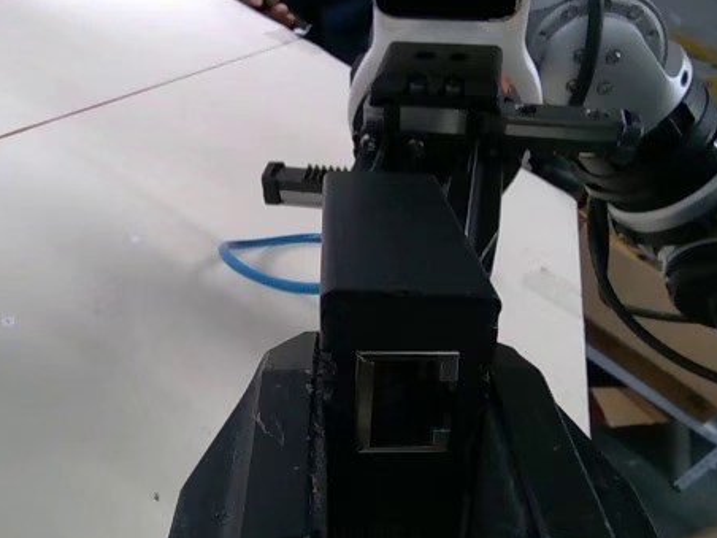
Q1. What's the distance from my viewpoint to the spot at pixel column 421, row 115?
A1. approx. 170 millimeters

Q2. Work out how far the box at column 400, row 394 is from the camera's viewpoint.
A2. approx. 74 millimeters

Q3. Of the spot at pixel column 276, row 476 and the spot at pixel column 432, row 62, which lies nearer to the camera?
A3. the spot at pixel column 276, row 476

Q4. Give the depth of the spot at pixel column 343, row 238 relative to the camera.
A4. approx. 85 millimeters

